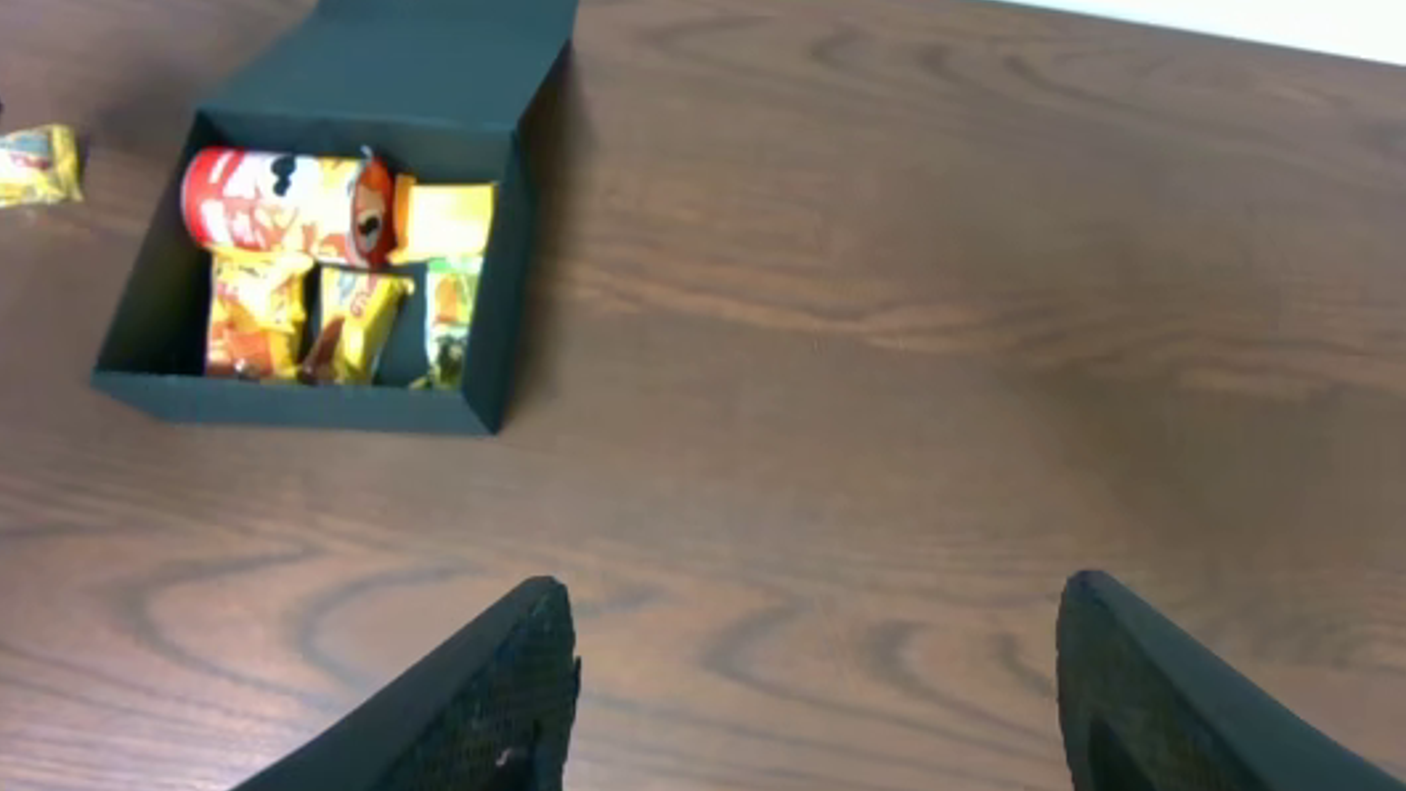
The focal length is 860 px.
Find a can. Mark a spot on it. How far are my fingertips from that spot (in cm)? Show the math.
Where the fingertips would meet: at (801, 638), depth ≈ 9.5 cm
Can: at (266, 203), depth ≈ 51.7 cm
Ahead = object depth − fingertip depth = 51.7 − 9.5 = 42.2 cm
Right of the fingertips ≈ -32.4 cm
Down from the fingertips ≈ -10.7 cm
Total distance = √(ahead² + right² + down²) = √(42.2² + (-32.4)² + (-10.7)²) = 54.3 cm
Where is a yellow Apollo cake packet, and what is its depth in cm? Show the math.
Location: (19, 165)
Edges: (17, 133), (22, 202)
Span in the image = √((22 − 17)² + (202 − 133)²) = 69 px
Actual span ≈ 4.5 cm
Distance from the camera = focal length × actual span ÷ span in the image = 860 × 4.5 ÷ 69 = 56.1 cm
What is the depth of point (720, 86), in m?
0.683
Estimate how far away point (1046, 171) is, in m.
0.678
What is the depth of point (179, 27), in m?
0.654
